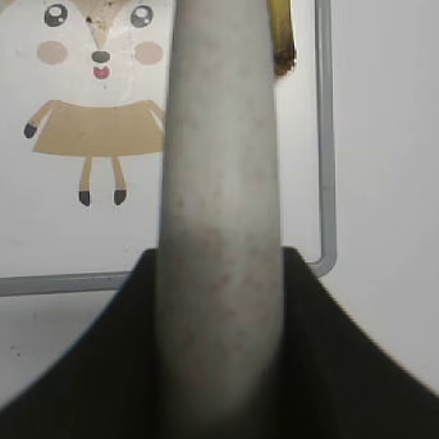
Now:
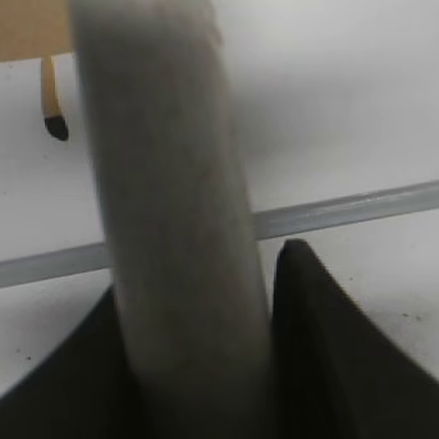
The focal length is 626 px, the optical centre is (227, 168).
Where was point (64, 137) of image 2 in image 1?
[87, 204]
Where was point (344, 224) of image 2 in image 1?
hidden
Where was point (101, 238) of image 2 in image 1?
[94, 270]
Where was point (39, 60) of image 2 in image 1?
[85, 158]
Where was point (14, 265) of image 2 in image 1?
[33, 280]
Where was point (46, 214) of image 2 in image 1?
[63, 249]
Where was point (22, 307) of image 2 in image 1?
[25, 314]
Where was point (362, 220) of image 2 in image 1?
hidden
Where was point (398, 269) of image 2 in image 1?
hidden
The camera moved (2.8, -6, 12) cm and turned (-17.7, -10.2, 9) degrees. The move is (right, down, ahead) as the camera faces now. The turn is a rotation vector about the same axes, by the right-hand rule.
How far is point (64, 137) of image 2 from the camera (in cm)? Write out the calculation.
Same point in image 1: (87, 204)
Lens distortion: small
Corrected for the turn = (87, 204) rotated by (17.7, 10.2, -9) degrees = (191, 22)
Shift in x = 191 - 64 = 127 px
Pixels from centre = 191 - 227 = -36 px
Depth = (focal length * move right - pixels from centre * move ahead) / shift = (626 * 2.8 - (-36) * 12) / 127 = (1752.8 - (-432)) / 127 = 2184.8 / 127 = 17.2 cm
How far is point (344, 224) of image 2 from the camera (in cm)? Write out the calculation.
Same point in image 1: hidden, so can't triangulate
Depth by eye: about 18.3 cm
